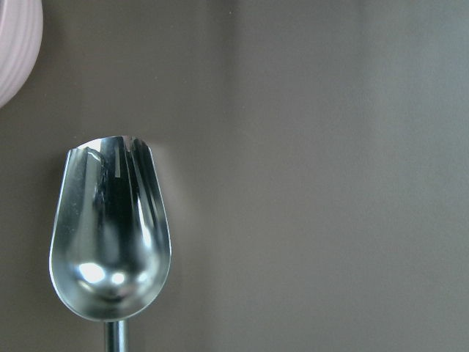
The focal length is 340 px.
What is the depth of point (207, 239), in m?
0.30
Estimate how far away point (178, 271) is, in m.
0.30
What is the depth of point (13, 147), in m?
0.30
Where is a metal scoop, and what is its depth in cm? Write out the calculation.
Pixel: (110, 258)
Edges: (100, 320), (127, 136)
Size in the image = √((127 − 100)² + (320 − 136)²) = 186 px
Physical size ≈ 14.7 cm
Depth = focal length × physical size ÷ size in the image = 340 × 14.7 ÷ 186 = 26.9 cm
